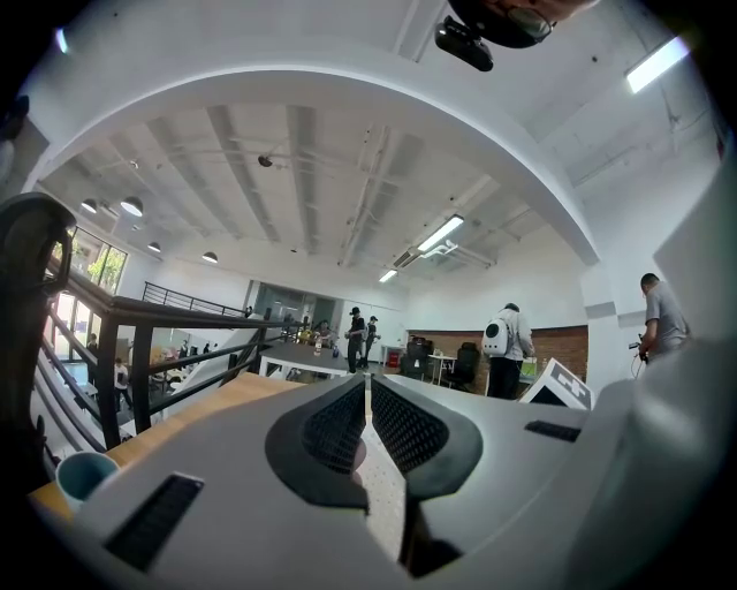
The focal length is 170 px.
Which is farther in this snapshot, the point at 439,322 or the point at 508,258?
the point at 439,322

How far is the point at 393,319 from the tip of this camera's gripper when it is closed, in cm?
652.7

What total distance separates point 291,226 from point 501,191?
528.8 centimetres

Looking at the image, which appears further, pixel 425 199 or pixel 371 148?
pixel 425 199

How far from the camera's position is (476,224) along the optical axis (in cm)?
251.4

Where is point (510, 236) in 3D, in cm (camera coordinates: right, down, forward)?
(276.5, -108.8, 275.2)

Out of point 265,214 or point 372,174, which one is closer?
point 372,174

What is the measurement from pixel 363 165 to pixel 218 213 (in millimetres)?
4908

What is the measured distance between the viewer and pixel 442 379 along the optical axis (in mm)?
3846

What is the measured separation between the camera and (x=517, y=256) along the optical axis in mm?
2794

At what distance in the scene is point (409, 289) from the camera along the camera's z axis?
6.879 meters

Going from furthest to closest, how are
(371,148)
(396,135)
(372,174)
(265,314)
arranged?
(265,314) > (372,174) > (371,148) > (396,135)

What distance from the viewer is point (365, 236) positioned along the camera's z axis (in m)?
4.726

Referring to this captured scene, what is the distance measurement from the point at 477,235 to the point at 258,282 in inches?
270.29

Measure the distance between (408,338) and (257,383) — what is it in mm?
6116

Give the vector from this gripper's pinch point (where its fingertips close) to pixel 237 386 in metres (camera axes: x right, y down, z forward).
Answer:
(-0.590, 0.367, 0.504)

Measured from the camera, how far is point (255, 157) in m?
2.560

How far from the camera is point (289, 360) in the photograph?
1.462 meters

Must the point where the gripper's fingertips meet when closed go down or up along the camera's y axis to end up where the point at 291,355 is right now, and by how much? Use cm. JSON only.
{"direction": "down", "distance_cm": 58.5}

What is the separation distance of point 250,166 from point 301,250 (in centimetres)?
352.8

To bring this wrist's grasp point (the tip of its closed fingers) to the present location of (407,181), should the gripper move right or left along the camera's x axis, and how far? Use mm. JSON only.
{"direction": "right", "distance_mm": 658}

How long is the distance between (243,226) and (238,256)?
114.3 cm

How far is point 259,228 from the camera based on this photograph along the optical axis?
513.5 cm

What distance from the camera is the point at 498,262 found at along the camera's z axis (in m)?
3.259

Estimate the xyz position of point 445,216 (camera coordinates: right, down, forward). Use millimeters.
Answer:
(1469, -1472, 3031)

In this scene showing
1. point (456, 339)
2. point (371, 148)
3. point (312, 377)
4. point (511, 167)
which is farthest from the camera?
point (456, 339)

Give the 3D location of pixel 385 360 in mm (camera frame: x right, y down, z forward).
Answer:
(599, 2422, 5990)
